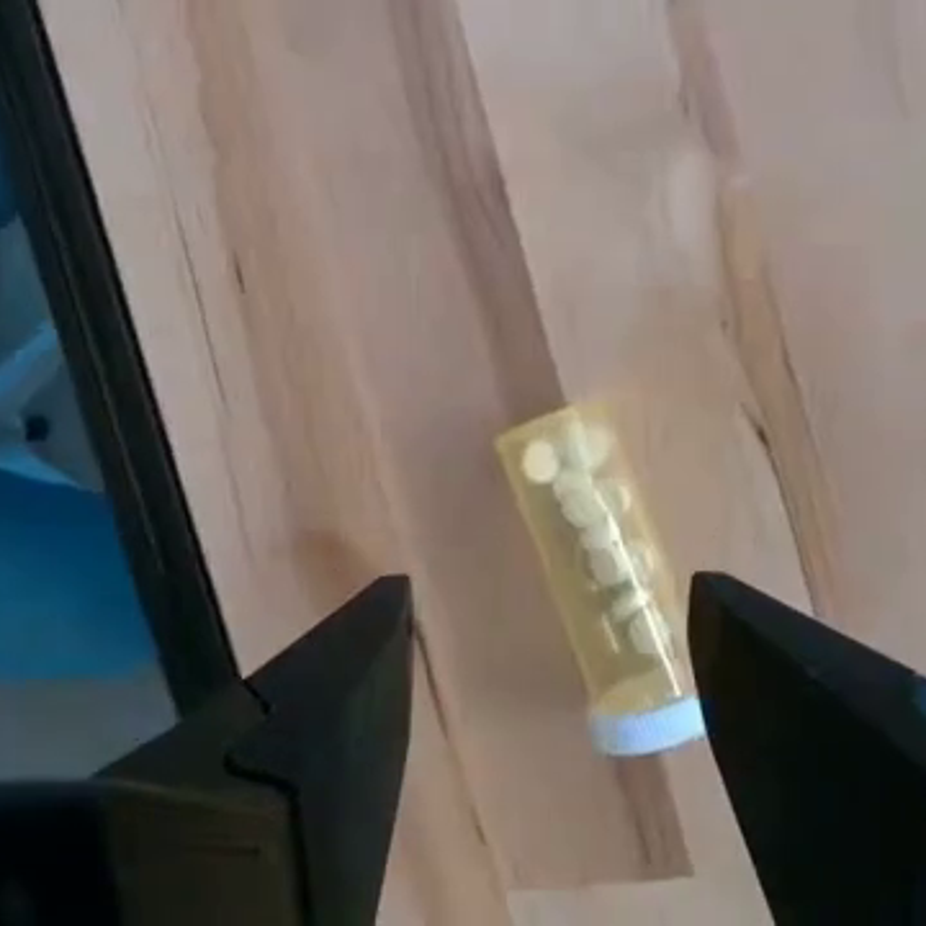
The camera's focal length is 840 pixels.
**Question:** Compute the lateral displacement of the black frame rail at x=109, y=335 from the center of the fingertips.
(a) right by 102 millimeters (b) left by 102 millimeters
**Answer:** b

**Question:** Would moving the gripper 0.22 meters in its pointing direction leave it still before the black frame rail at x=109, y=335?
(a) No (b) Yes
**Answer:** a

